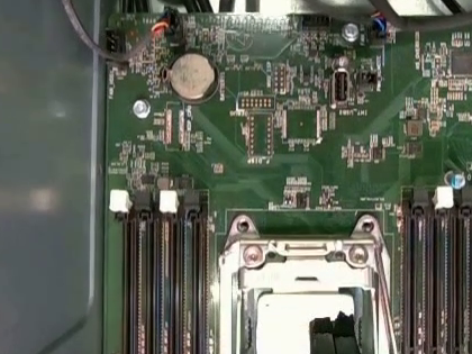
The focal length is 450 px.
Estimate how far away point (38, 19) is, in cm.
15.2
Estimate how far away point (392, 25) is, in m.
0.185
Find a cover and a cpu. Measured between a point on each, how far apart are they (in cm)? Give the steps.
Cover: at (299, 257), depth ≈ 19.4 cm
Cpu: at (282, 323), depth ≈ 19.1 cm
Gap across the image ≈ 2.8 cm
Depth gap = 19.4 − 19.1 = 0.3 cm
Total distance = √(gap across the image² + depth gap²) = √(2.8² + 0.3²) = 2.8 cm
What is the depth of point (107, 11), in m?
0.200
